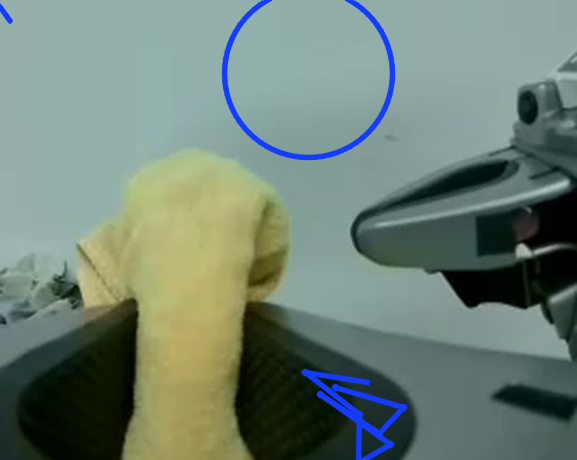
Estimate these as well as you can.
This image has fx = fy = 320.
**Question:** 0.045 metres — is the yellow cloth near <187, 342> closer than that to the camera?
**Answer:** No

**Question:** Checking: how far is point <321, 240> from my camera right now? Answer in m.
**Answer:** 0.631

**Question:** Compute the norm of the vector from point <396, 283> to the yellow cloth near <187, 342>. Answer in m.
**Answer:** 0.601

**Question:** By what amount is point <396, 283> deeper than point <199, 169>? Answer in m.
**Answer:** 0.536

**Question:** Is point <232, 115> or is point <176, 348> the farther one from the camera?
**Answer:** point <232, 115>

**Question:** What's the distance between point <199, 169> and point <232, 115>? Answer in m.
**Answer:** 0.500

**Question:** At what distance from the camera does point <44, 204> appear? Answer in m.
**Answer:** 0.655

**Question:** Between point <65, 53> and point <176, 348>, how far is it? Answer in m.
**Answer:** 0.759

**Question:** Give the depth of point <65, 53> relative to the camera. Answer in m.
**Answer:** 0.533

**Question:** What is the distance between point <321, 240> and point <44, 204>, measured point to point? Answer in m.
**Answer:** 0.651

